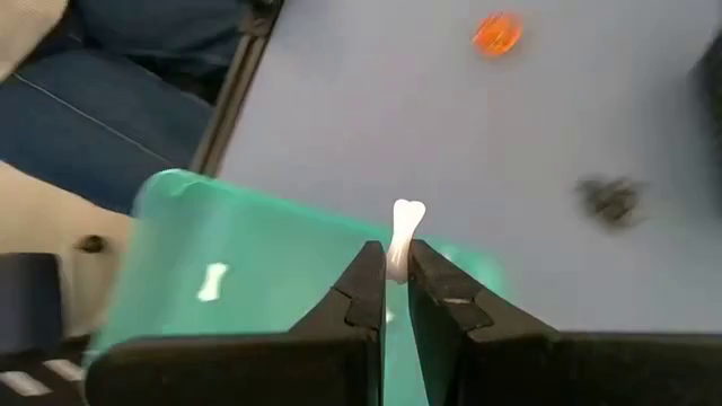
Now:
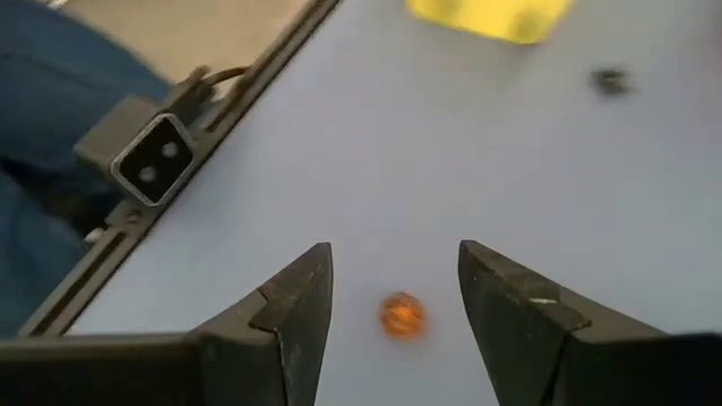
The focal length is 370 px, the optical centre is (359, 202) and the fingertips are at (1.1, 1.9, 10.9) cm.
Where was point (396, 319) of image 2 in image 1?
[490, 44]
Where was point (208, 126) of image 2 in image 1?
out of view
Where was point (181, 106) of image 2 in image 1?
out of view
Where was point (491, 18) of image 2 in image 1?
out of view
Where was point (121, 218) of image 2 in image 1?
[250, 23]
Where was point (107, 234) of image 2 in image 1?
[243, 39]
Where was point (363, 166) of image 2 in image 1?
out of view
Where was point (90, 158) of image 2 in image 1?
out of view
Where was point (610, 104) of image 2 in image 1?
out of view
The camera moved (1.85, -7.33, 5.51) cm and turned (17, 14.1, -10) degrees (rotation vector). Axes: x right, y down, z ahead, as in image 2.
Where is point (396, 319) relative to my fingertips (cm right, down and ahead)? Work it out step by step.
In image 1: (490, 44)
Lens distortion: small
Without the rotation = (490, 44) rotated by (-17, -14.1, 10) degrees = (402, 182)
Shift in y = 182 − 319 = -137 px
Pixels from centre = 182 − 202 = -20 px
Depth = (focal length × move down − pixels from centre × move ahead) / shift = (370 × (-7.33) − (-20) × 5.51) / (-137) = (-2712.1 − (-110.2)) / (-137) = -2601.9 / (-137) = 19.0 cm
Right of the camera = (x − centre x) × depth / focal length = (396 − 359) × 19.0 / 370 = 1.9 cm
Down from the camera = (y − centre y) × depth / focal length = (319 − 202) × 19.0 / 370 = 6.0 cm
Offset = (right, down, depth) − fingertips = (1.9, 6.0, 19.0) − (1.1, 1.9, 10.9) = (0.8, 4.1, 8.1) cm
Is that point where the fingertips would close? no
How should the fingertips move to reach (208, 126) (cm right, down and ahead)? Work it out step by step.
In image 1: out of view, so can't triangulate
Depth by eye ≈ 24.8 cm
Right of the camera = (x − centre x) × depth / focal length = (208 − 359) × 24.8 / 370 = -10.1 cm
Down from the camera = (y − centre y) × depth / focal length = (126 − 202) × 24.8 / 370 = -5.1 cm
Offset = (right, down, depth) − fingertips = (-10.1, -5.1, 24.8) − (1.1, 1.9, 10.9) = (-11.2, -7.0, 13.9) cm
Is that point where the fingertips would close? no
